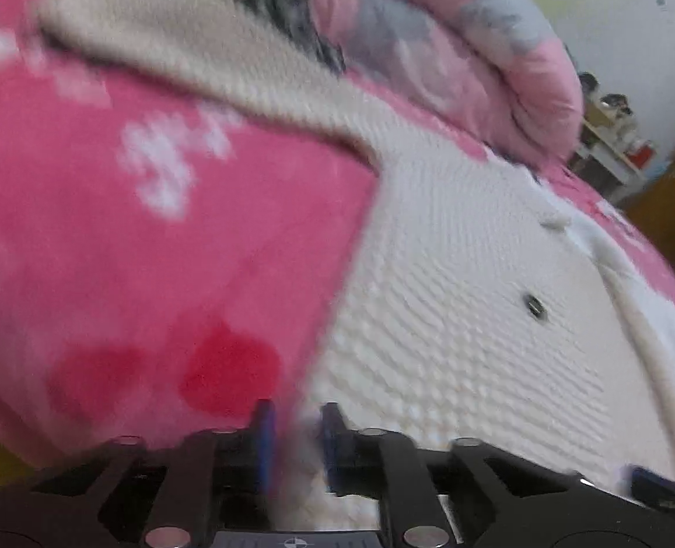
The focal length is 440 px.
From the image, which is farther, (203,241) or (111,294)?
(203,241)

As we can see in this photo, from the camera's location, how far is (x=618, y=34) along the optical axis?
1843 mm

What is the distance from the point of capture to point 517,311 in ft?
1.15

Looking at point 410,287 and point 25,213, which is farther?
point 410,287

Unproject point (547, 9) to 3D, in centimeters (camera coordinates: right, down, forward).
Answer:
(107.6, -134.2, 171.7)

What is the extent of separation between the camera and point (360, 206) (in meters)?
0.36

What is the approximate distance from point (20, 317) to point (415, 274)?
242 millimetres

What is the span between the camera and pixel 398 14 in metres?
0.69

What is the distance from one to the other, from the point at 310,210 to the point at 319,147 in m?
0.12

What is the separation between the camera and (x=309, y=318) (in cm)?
23.6

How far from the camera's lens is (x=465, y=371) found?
254 mm

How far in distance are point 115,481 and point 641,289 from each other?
2.355 feet

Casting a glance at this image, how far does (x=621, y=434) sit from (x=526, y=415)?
0.528 ft

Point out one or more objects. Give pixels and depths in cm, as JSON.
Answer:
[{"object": "knit cardigan", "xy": [460, 299], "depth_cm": 31.0}]

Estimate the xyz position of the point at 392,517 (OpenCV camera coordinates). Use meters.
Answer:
(0.010, 0.042, 0.067)

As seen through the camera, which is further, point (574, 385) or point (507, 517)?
point (574, 385)

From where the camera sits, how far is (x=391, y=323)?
250 mm

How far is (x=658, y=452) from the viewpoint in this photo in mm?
338
